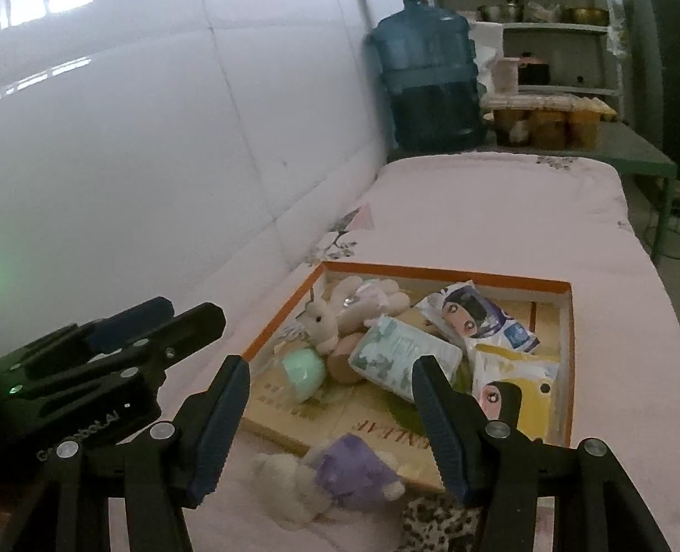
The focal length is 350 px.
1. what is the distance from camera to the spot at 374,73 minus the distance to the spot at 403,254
12.6 in
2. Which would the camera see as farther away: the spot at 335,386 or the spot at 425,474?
The spot at 335,386
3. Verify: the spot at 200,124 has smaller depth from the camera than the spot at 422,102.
Yes
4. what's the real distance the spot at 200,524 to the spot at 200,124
16.6 in
